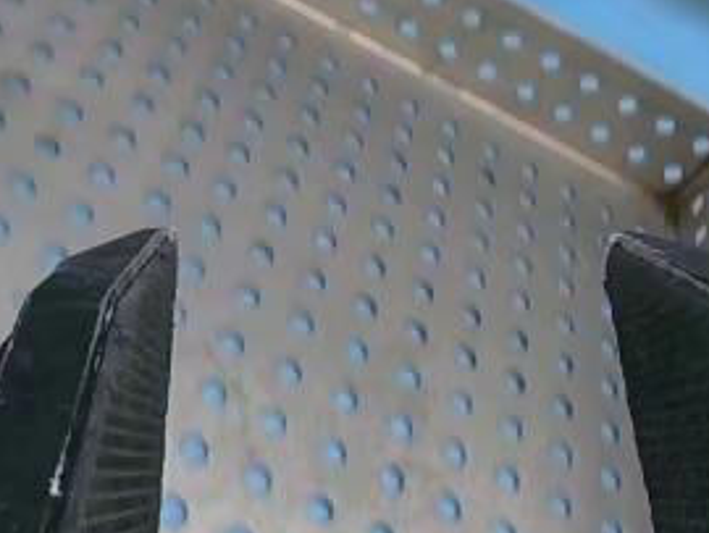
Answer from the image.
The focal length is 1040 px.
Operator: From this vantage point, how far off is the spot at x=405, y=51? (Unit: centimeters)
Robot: 32.8 cm
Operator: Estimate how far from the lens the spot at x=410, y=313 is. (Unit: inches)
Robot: 10.1 in
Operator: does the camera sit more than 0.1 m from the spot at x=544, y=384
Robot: Yes
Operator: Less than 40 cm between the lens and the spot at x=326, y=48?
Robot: Yes
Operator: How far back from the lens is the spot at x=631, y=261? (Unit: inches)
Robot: 3.9 in
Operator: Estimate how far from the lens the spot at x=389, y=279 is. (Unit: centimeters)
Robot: 26.1 cm
